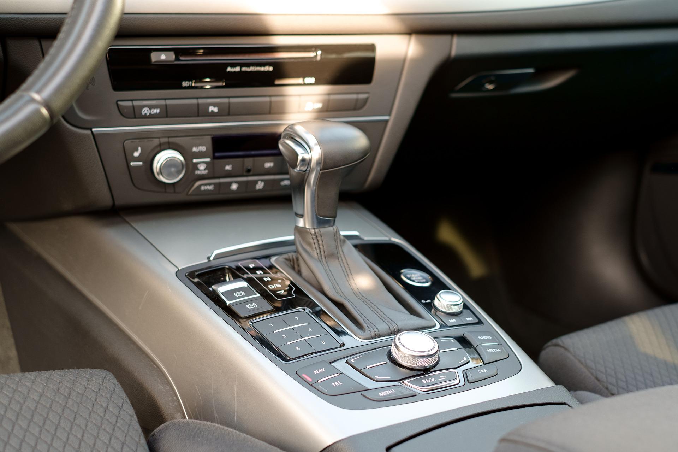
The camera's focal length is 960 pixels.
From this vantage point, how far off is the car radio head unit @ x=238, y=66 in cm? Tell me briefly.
Approximately 79.6 cm.

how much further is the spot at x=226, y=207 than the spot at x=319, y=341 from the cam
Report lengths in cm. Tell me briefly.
Roughly 17.4 cm farther from the camera.

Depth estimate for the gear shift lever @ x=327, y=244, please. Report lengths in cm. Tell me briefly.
Somewhere near 76.9 cm.

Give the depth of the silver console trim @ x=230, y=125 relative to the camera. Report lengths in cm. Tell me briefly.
Close to 82.5 cm.

